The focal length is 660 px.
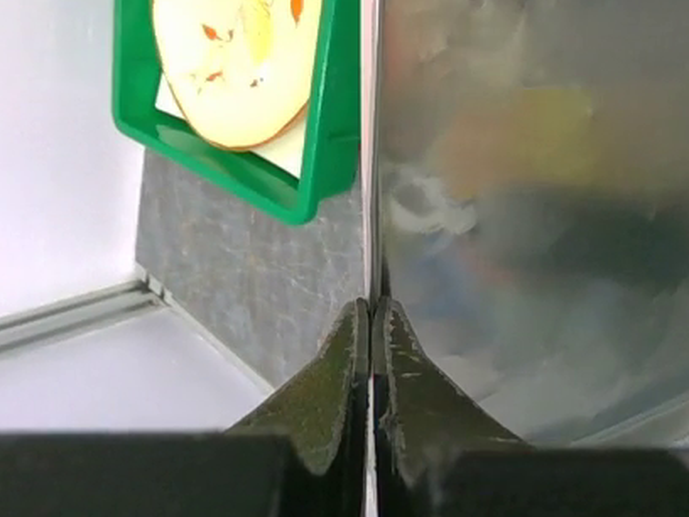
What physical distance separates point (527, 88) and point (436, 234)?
37 mm

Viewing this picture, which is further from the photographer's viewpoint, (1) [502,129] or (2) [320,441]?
(1) [502,129]

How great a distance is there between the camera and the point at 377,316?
12.7cm

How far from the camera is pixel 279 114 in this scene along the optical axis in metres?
0.48

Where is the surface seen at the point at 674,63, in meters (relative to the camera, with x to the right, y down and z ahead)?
(0.079, -0.047, 0.152)

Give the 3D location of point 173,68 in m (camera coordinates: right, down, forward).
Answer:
(-0.142, -0.158, 0.551)

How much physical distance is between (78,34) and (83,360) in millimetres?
320

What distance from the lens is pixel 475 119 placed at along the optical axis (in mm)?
136

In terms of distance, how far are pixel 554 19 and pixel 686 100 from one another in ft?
0.16

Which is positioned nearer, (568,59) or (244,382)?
(568,59)

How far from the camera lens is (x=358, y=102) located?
0.45 metres

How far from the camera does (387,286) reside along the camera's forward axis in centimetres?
14.3

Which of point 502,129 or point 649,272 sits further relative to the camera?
point 649,272

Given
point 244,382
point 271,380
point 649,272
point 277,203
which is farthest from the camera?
point 244,382

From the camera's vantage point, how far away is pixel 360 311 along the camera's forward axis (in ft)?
0.43

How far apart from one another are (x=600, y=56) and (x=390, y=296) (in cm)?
7.1

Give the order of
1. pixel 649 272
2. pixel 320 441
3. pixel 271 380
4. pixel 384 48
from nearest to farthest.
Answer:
pixel 320 441 < pixel 384 48 < pixel 649 272 < pixel 271 380

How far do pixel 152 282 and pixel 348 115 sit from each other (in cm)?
40.3

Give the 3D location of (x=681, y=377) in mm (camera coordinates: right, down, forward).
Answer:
(111, 39, 213)

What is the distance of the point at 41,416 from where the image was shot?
617 mm

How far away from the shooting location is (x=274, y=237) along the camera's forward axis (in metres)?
0.57

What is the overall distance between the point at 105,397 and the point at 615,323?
571 mm

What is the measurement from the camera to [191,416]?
656 millimetres
